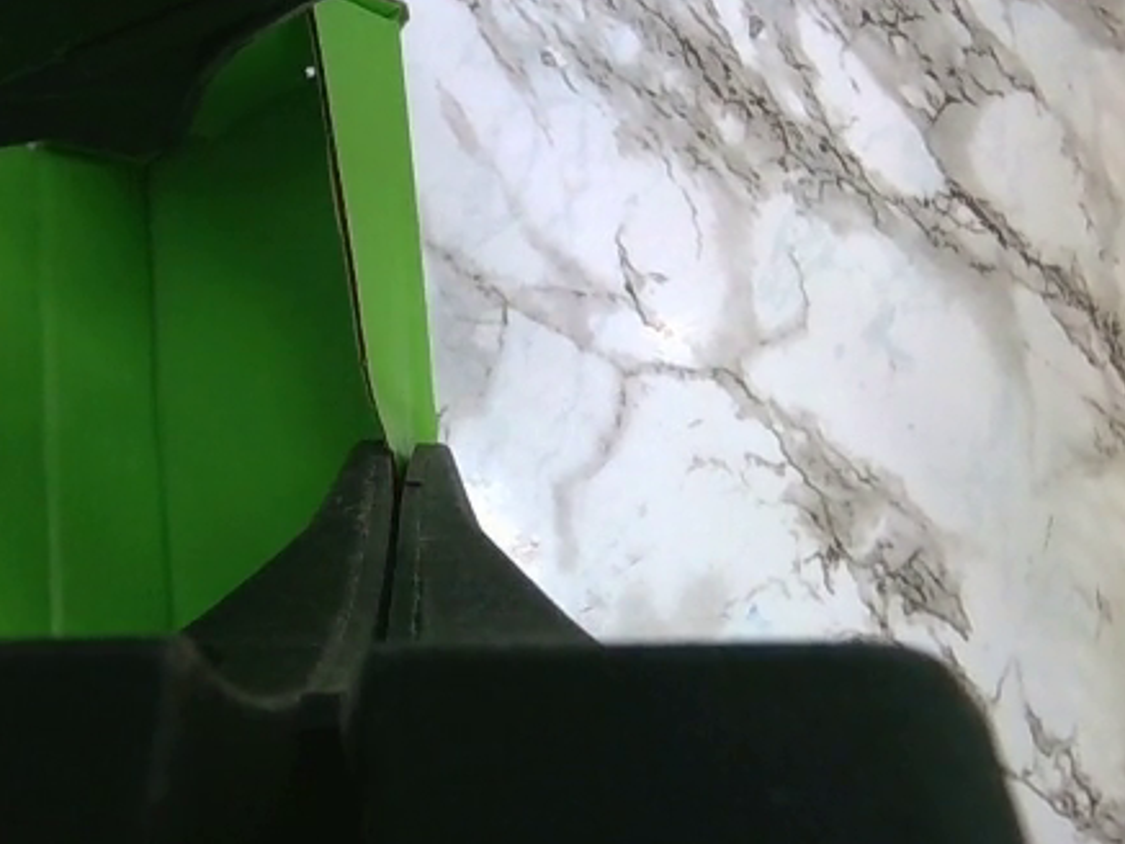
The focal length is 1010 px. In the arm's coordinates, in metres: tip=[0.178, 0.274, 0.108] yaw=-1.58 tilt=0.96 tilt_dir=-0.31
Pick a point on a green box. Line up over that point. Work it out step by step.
Green box: at (32, 394)
Going straight down, the gripper lands at: (264, 432)
Offset right in the image ≈ -0.051 m
Offset up in the image ≈ 0.011 m
Image right, in the arm's axes = (cos(yaw), sin(yaw)) = (cos(-1.58), sin(-1.58)) = (-0.009, -1.000)
Image up, in the arm's axes = (-sin(yaw), cos(yaw)) = (1.000, -0.009)
Move = offset right · image right + offset up · image up = -0.051 · (-0.009, -1.000) + 0.011 · (1.000, -0.009) = (0.011, 0.051) m
Goal = tip + move = (0.178, 0.274) + (0.011, 0.051) = (0.189, 0.325) m
Length of the move = √(0.011² + 0.051²) = 0.052 m
Already lined up (within 0.02 m)? 0.052 ≥ 0.02, so no
